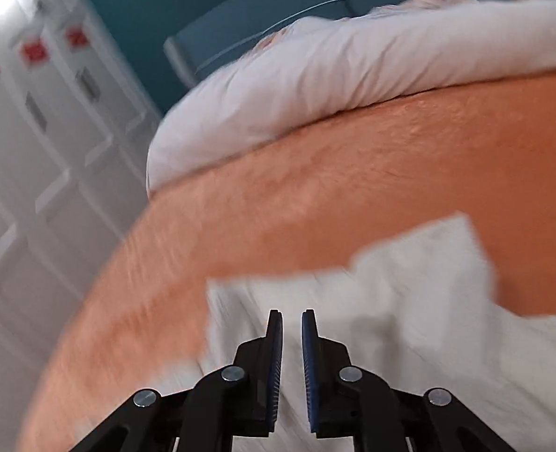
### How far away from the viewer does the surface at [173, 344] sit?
about 11.5 inches

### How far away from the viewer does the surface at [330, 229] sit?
about 12.3 inches

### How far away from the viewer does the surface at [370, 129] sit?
about 18.2 inches

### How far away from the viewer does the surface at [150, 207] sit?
about 33.4 inches

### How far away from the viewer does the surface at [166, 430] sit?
about 2.3 inches

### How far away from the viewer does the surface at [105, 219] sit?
about 51.3 inches

